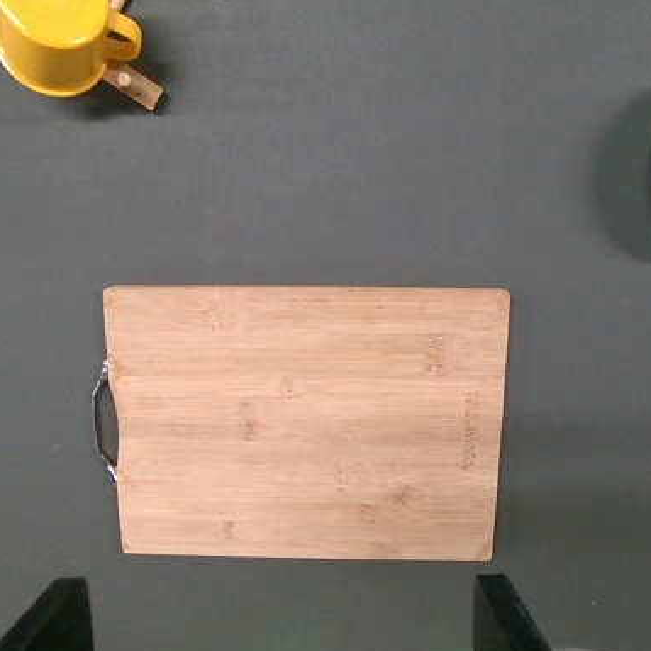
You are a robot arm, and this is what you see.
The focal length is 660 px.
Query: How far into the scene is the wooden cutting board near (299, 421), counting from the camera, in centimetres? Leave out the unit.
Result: 55.8
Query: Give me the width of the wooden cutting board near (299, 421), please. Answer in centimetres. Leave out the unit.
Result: 32.6
